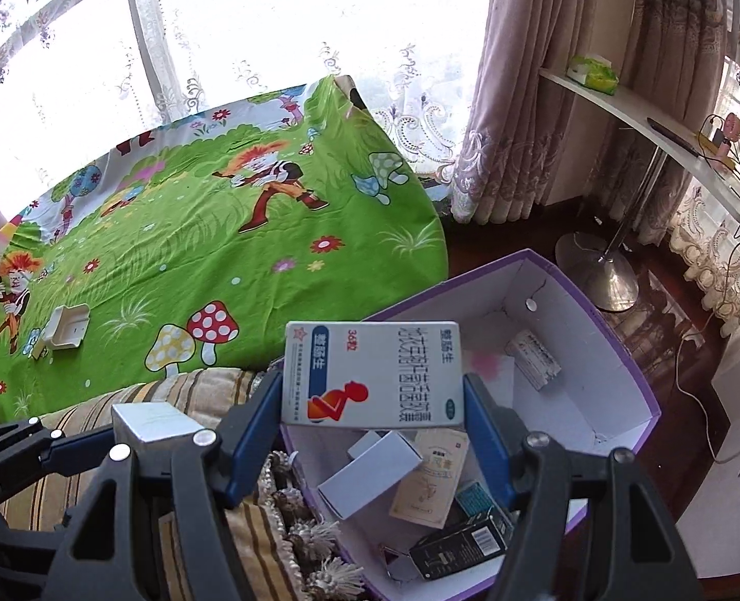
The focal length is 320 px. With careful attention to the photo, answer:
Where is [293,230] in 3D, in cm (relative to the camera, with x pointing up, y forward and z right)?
(8.3, 36.5, -9.1)

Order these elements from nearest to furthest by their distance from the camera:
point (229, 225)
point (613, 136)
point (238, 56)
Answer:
1. point (229, 225)
2. point (238, 56)
3. point (613, 136)

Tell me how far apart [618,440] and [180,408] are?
41.6 cm

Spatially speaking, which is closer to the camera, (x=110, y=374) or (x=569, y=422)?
(x=110, y=374)

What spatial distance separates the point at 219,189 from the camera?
0.437 m

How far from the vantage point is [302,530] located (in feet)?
0.507

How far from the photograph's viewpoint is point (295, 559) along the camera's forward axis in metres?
0.137

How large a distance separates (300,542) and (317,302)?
0.693 ft

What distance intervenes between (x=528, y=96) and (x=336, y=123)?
0.653 metres

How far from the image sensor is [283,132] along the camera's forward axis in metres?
0.535

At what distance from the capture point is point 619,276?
100.9 cm

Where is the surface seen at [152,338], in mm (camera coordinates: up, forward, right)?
(-42, 281, -234)

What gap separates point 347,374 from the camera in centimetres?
11.0

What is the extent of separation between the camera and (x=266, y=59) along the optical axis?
1.848 ft

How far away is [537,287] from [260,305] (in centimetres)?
30.7

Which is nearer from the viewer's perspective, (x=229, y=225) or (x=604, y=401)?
(x=604, y=401)

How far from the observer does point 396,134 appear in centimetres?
91.4

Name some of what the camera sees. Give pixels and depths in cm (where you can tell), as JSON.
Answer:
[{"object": "bed", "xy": [245, 261], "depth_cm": 33.8}, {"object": "open purple box", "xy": [620, 353], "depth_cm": 24.2}, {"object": "small open white box", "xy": [68, 325]}]
